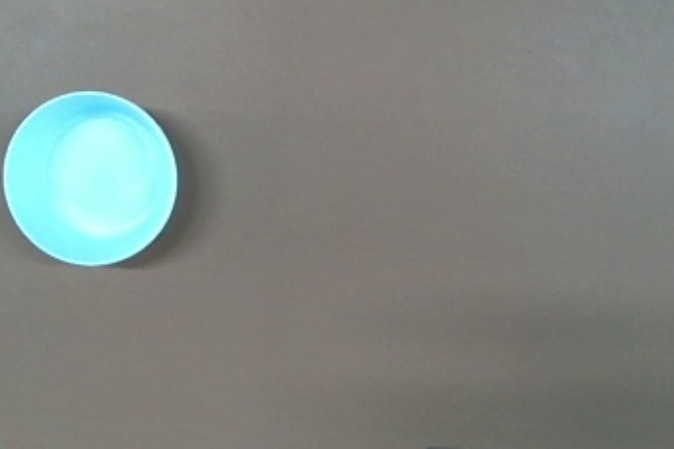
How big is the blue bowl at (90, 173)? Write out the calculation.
Real size ≈ 12.2 cm
Edge pixels: (90, 92), (90, 265)
Apparent size = 265 - 92 = 173 px
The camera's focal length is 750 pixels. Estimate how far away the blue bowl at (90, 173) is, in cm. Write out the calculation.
Depth = focal length × real size / apparent size = 750 × 12.2 / 173 = 52.9 cm
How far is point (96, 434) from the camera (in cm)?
57.9
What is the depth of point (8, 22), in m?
0.551
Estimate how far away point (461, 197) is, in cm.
55.8
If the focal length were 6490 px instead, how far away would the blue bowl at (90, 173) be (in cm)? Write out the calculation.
Depth = focal length × real size / apparent size = 6490 × 12.2 / 173 = 457.7 cm
